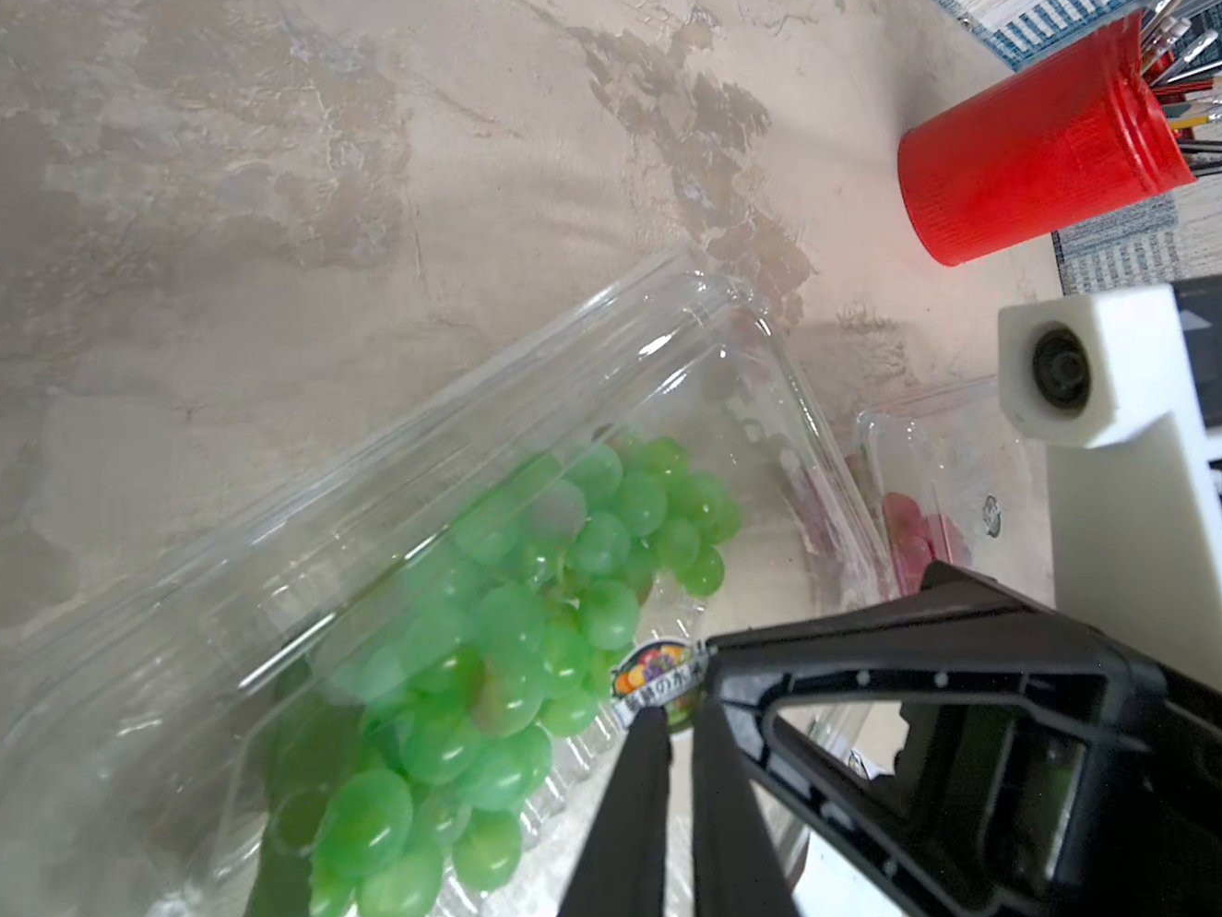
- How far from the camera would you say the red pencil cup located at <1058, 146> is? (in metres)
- 0.38 m
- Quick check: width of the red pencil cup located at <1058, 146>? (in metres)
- 0.10 m
